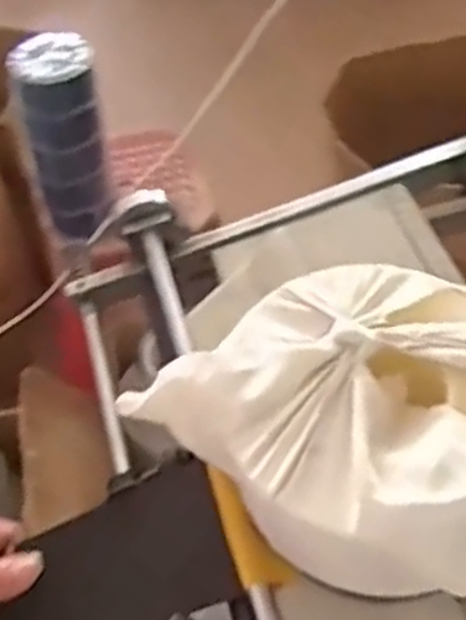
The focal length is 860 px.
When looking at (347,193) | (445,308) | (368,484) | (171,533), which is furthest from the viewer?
(347,193)

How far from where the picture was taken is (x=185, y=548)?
1.670 feet

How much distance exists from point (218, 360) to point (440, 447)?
0.376ft

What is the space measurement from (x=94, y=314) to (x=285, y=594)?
24.8cm

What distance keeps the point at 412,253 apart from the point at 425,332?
157 millimetres

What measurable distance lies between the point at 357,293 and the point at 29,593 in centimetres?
26.9

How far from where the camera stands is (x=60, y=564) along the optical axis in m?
0.54

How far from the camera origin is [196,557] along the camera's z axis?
50.3 cm

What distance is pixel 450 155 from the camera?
639 millimetres

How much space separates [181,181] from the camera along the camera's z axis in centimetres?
143.5

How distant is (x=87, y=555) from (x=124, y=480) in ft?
0.16

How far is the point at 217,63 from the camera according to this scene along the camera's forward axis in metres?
2.55

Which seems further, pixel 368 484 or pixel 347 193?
pixel 347 193

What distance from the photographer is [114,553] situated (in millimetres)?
529

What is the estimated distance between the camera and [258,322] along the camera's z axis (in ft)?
1.55

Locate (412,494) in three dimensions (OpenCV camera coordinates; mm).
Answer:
(78, 80, 409)

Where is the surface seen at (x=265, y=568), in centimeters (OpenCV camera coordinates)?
(1.6, 13.5, 48.5)

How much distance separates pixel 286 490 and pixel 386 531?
0.156ft

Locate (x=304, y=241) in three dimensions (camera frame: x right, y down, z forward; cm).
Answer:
(5.0, -5.0, 61.8)

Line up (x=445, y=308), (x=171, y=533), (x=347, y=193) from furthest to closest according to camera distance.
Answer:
1. (x=347, y=193)
2. (x=171, y=533)
3. (x=445, y=308)

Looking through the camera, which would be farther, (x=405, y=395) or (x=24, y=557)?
(x=24, y=557)

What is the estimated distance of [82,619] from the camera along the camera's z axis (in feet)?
1.69

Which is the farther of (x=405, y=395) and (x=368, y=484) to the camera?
(x=405, y=395)
